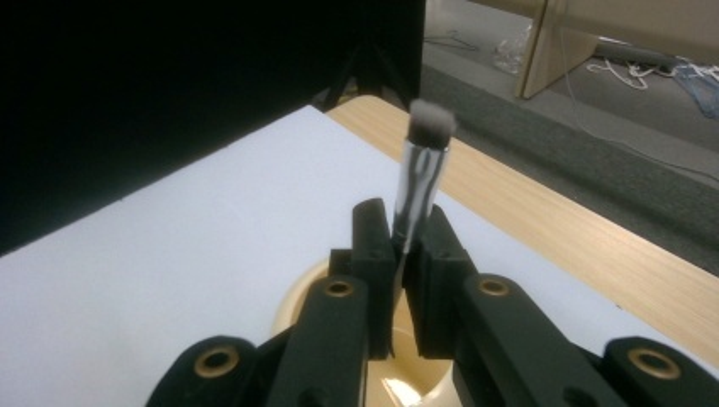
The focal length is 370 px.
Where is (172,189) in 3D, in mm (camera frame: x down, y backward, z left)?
(-15, -399, 203)

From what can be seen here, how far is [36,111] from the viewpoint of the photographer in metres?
0.716

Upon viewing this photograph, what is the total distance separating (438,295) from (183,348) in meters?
0.262

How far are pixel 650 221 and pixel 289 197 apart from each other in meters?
1.471

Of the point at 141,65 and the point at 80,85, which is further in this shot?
the point at 141,65

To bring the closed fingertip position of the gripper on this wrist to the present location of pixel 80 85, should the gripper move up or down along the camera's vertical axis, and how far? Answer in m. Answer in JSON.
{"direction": "up", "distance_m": 0.247}

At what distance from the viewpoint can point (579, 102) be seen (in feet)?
5.451

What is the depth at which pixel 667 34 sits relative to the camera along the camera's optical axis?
123.2 cm

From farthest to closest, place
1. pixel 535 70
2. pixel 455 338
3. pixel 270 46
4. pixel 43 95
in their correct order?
pixel 535 70
pixel 270 46
pixel 43 95
pixel 455 338

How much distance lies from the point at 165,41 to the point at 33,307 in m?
0.708

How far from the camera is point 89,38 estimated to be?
727 mm

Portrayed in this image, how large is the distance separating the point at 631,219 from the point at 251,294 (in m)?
1.546

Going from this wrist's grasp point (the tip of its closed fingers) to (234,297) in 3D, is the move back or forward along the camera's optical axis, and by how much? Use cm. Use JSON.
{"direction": "forward", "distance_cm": 18.9}

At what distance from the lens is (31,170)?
0.747m

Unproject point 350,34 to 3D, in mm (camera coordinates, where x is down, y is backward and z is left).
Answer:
(-567, -1237, 29)

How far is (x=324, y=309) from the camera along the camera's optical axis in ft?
0.214

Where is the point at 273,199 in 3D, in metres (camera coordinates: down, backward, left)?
(-0.004, -0.377, 0.087)

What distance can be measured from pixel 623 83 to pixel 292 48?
5.275ft

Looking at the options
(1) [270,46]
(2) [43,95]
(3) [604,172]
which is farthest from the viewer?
(3) [604,172]

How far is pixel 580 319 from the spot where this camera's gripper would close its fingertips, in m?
0.233

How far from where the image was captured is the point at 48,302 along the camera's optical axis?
311mm

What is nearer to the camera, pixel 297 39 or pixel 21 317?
pixel 21 317

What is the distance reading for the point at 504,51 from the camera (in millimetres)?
2046

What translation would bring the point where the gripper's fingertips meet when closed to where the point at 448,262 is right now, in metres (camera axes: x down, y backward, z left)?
(0.006, 0.035, -0.010)

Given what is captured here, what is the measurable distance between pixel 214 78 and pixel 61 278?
2.434 ft

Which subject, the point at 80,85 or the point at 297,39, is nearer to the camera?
the point at 80,85

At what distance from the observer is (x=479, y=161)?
1.405 ft
